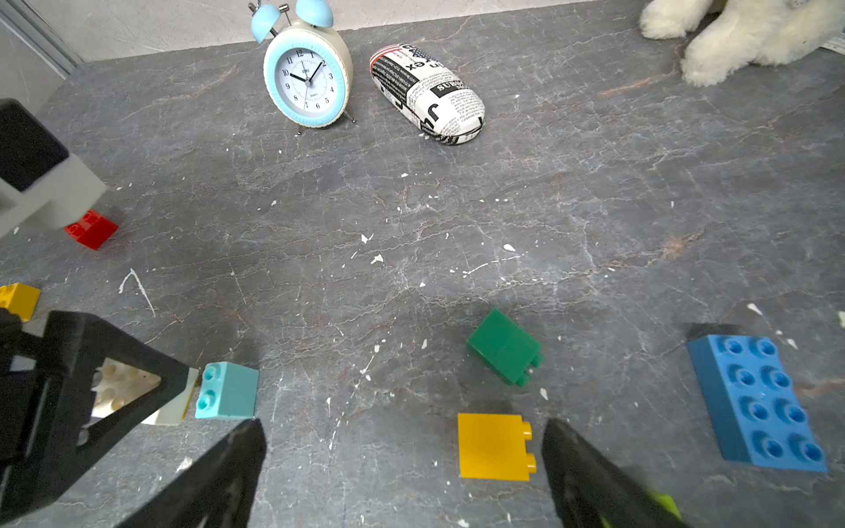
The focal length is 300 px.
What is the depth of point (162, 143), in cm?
37.7
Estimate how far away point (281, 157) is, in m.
0.332
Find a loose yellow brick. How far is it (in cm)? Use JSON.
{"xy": [493, 445], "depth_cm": 17.5}
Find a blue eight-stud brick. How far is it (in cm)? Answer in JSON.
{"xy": [754, 402], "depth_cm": 15.9}
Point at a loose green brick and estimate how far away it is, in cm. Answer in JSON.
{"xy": [502, 346], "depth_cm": 19.8}
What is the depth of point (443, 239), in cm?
25.8
